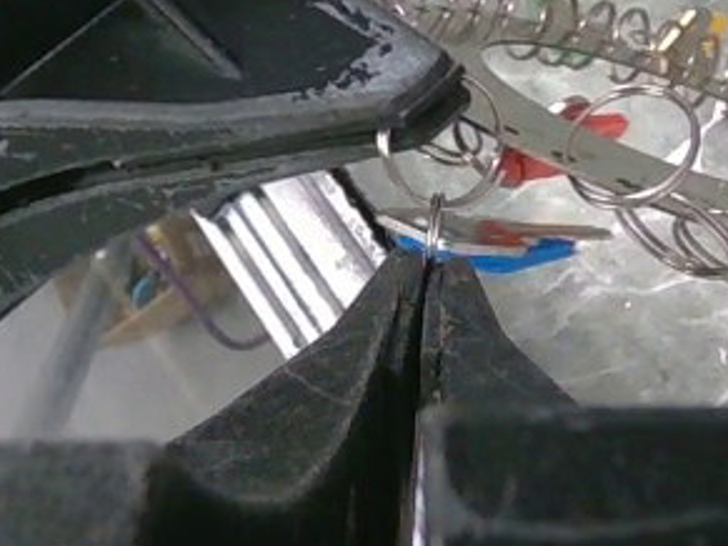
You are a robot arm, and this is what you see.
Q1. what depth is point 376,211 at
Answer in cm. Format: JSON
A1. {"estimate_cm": 48.5}

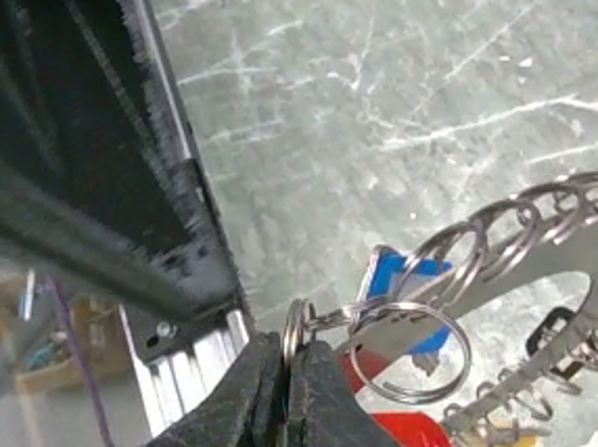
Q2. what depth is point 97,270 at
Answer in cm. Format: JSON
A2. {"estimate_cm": 13.9}

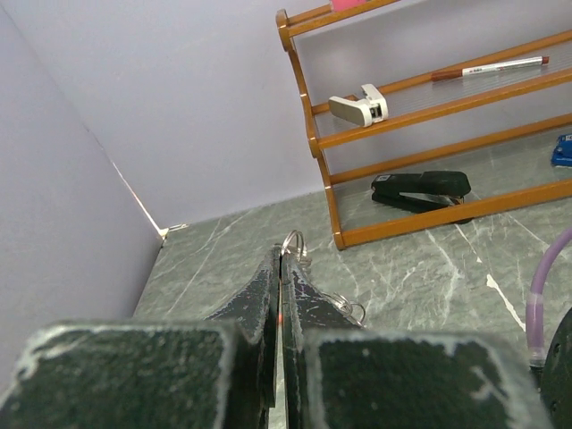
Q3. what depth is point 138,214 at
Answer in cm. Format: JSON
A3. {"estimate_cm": 69.2}

